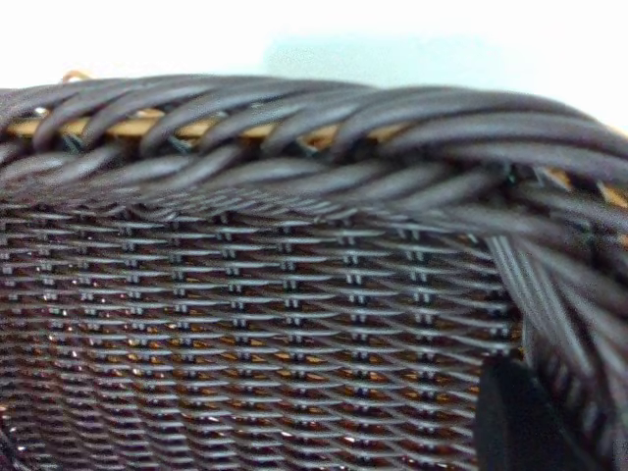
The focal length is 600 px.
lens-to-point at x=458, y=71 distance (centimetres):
25.2
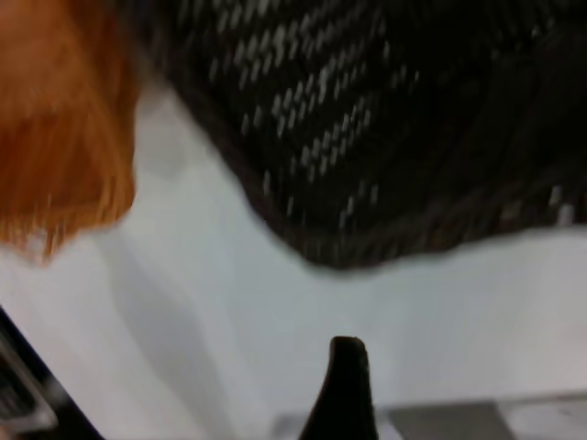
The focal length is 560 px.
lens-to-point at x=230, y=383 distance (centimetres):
51.1
